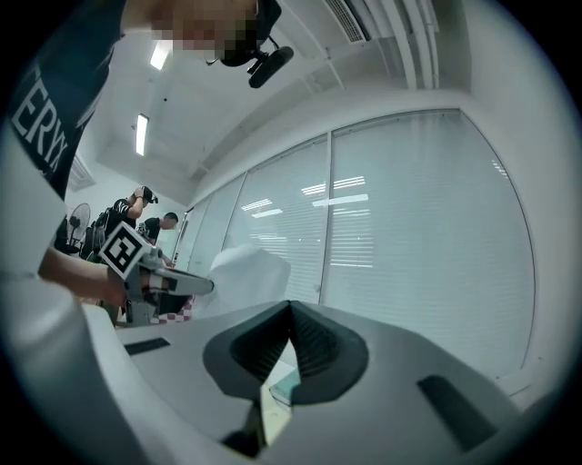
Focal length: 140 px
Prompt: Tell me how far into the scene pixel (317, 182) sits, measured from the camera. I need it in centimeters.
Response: Looks like 89 centimeters.

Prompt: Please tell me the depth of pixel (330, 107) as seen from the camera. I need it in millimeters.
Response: Maybe 1105 millimeters.

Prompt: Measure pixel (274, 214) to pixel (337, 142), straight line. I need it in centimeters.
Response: They're about 75 centimeters apart.

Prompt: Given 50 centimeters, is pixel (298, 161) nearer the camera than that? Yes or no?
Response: No.

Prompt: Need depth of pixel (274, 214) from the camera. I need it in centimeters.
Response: Maybe 102 centimeters.

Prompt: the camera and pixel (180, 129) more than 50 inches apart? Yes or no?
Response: Yes.

